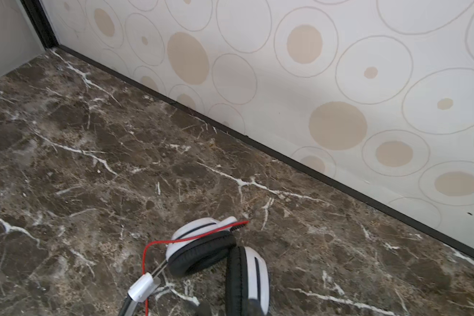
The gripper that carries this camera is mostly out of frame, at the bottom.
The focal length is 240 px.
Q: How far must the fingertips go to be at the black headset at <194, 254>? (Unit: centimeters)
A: About 22.4 cm.
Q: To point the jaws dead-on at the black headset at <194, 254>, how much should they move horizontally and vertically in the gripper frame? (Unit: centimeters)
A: 4.1 cm left and 13.7 cm down.
